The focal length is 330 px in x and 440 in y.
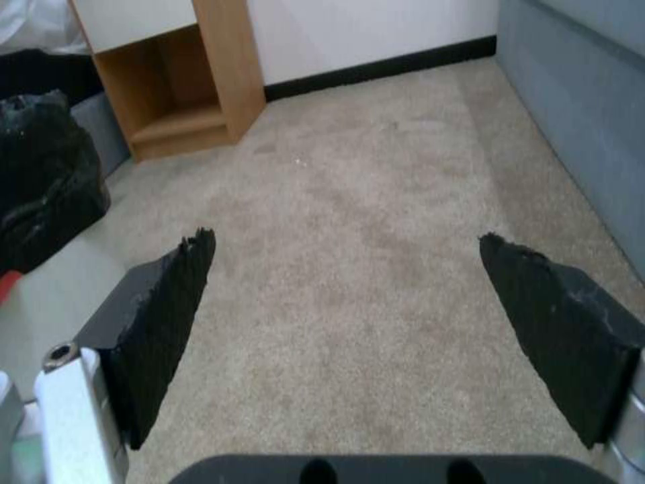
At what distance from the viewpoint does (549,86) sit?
0.620 meters

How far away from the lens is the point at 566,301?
83 millimetres

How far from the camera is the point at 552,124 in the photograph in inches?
24.26

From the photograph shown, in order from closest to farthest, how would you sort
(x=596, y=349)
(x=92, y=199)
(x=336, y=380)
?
(x=596, y=349)
(x=336, y=380)
(x=92, y=199)

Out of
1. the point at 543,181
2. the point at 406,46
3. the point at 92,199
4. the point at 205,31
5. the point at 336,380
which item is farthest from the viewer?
the point at 406,46

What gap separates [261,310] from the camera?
50.2 centimetres

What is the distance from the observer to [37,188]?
0.432 meters

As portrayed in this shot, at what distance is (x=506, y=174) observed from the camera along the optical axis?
1.982 feet

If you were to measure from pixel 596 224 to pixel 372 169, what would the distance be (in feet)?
1.318

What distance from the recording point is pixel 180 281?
10.0 centimetres

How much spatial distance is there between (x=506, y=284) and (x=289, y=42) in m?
1.232

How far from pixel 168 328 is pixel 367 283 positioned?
0.415 meters

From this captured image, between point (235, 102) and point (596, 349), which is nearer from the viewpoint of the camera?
point (596, 349)

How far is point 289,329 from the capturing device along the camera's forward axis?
464mm

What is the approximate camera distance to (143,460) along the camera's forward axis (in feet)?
1.234

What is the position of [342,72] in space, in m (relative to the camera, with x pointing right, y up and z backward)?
(0.072, 0.473, -1.202)

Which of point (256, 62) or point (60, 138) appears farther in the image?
point (256, 62)

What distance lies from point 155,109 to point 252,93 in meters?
0.385

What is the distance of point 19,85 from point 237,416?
3.306 feet

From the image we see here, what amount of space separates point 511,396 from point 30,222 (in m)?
0.601

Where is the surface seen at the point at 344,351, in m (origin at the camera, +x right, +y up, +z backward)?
(0.027, -0.103, -0.419)

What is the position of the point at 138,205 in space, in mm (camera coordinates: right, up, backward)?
(-504, 79, -892)

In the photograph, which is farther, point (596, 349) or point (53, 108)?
point (53, 108)
